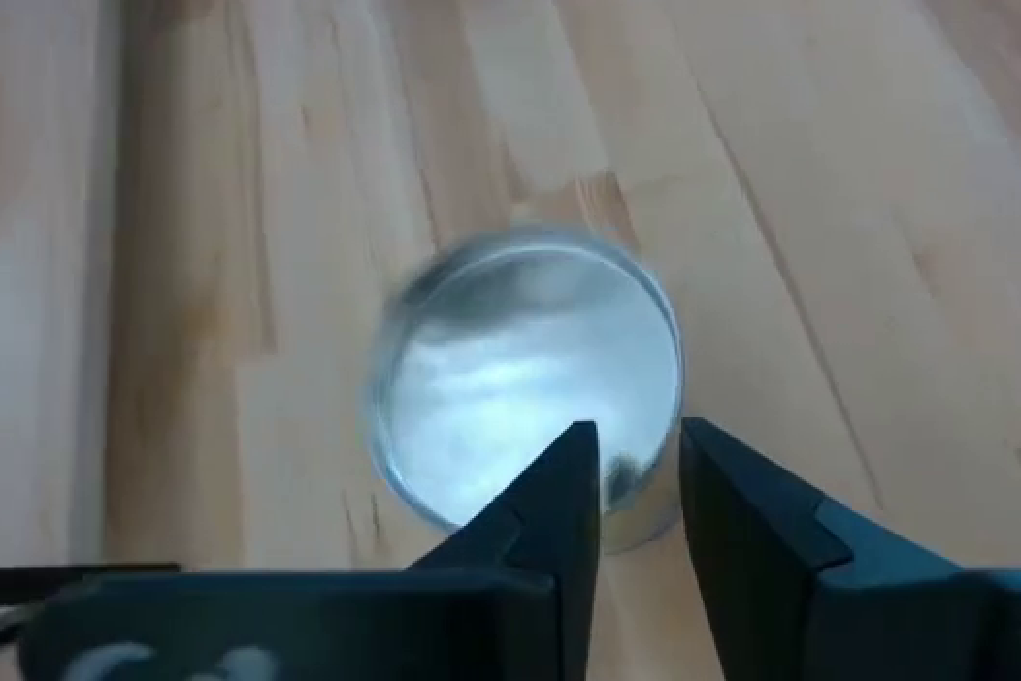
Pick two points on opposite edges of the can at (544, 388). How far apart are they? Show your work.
Real size ~ 6.5 cm
Edges: (368, 383), (680, 393)
Size in pixels = sqrt((680 - 368)**2 + (393 - 383)**2) = 312 px
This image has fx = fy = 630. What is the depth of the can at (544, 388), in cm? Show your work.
Depth = focal length * real size / size in pixels = 630 * 6.5 / 312 = 13.1 cm
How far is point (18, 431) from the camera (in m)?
0.217
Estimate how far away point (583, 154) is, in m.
0.261
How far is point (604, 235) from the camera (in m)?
0.245
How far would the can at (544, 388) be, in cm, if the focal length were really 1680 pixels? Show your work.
Depth = focal length * real size / size in pixels = 1680 * 6.5 / 312 = 35.0 cm
